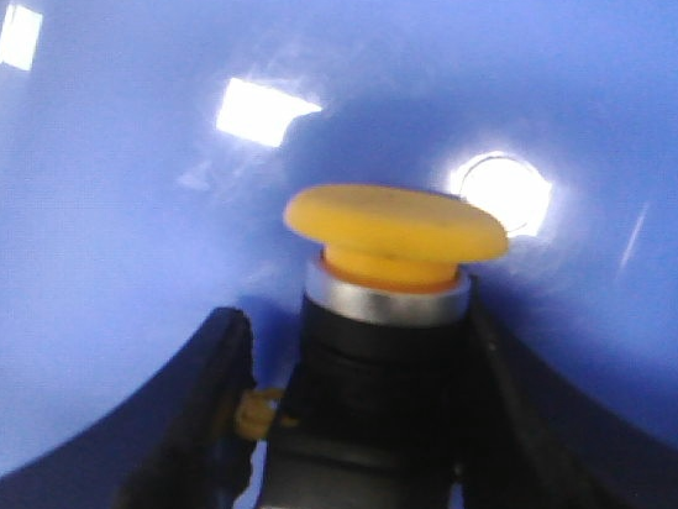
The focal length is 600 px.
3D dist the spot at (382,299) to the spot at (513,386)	2.4 centimetres
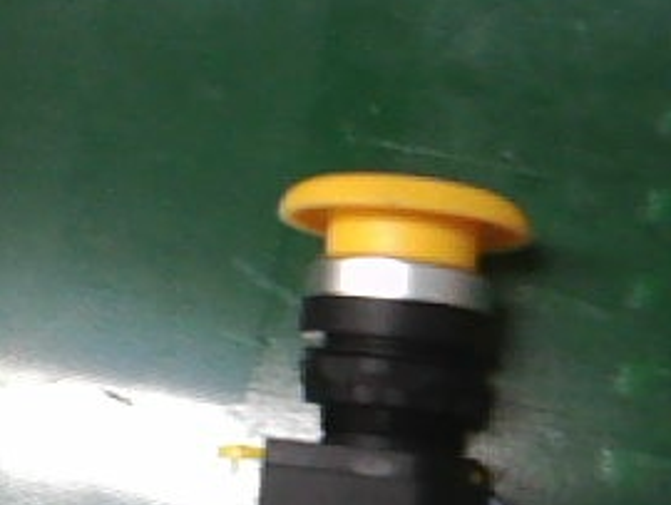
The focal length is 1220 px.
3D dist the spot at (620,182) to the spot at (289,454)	7.8 centimetres
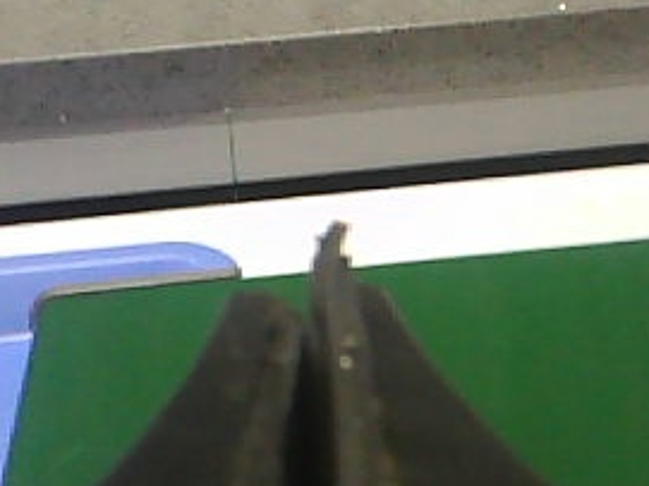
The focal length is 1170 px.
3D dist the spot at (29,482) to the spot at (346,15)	32.3 centimetres
